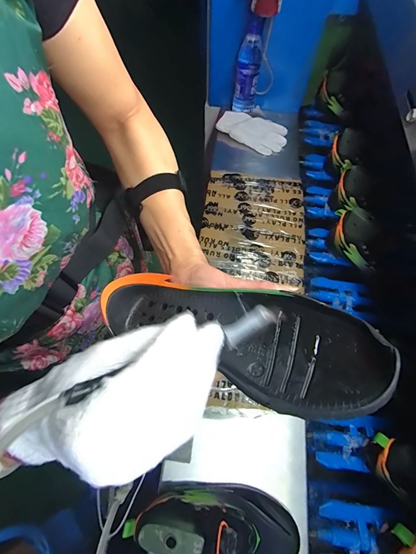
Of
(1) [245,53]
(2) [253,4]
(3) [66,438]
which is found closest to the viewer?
(3) [66,438]

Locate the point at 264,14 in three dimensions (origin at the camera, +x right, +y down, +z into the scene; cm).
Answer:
(12.6, -57.9, 63.8)

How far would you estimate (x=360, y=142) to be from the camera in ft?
2.40

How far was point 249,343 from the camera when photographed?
0.821 ft

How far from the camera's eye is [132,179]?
1.141 ft

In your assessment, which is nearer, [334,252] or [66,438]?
[66,438]

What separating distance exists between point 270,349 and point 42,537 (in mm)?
765

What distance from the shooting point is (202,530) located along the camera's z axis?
36.3 centimetres

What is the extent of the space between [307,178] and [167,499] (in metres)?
0.79

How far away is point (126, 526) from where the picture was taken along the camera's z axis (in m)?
0.37

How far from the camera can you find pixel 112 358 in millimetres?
193

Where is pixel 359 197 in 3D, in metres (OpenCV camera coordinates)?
(0.351, -0.185, 0.674)

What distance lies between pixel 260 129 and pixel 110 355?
80.4 centimetres

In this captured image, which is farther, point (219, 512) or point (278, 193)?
point (278, 193)

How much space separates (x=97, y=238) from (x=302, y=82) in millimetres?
793

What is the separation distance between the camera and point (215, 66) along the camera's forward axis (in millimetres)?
814

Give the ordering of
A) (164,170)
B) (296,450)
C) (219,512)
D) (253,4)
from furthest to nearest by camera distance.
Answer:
(253,4) > (296,450) > (219,512) > (164,170)

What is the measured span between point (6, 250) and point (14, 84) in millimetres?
98

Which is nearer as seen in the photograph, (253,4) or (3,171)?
(3,171)

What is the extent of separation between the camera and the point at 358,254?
0.63 meters

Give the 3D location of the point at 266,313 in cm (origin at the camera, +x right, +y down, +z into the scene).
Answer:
(4.7, 2.9, 23.5)

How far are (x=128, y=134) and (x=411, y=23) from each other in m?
0.43

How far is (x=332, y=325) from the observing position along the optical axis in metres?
0.23
